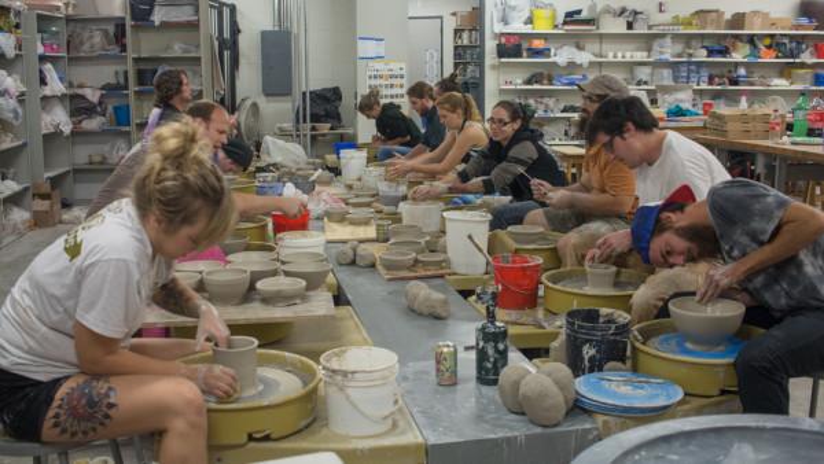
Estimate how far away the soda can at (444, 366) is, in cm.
216.2
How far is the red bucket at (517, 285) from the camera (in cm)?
284.8
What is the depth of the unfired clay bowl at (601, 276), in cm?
280.9
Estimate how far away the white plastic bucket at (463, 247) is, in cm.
328.1
